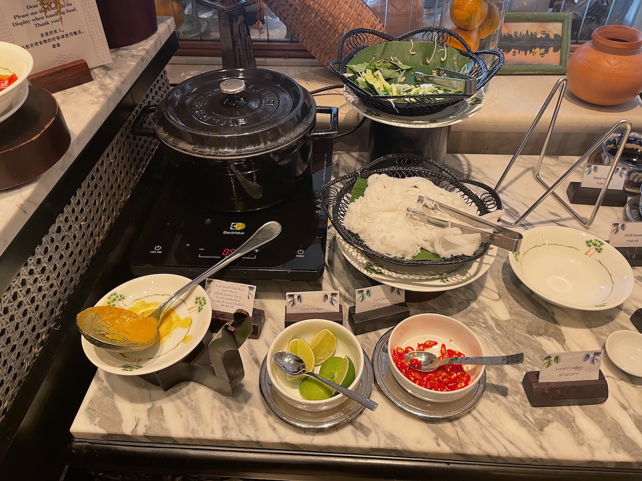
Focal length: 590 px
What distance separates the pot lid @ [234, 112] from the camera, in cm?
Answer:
90.5 cm
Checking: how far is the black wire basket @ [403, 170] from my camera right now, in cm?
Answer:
97.0 cm
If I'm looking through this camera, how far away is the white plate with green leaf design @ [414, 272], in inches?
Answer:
33.3 in
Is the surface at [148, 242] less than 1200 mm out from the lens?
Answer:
yes
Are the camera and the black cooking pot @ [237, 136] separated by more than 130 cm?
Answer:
no
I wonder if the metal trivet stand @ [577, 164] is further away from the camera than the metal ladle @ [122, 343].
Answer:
yes
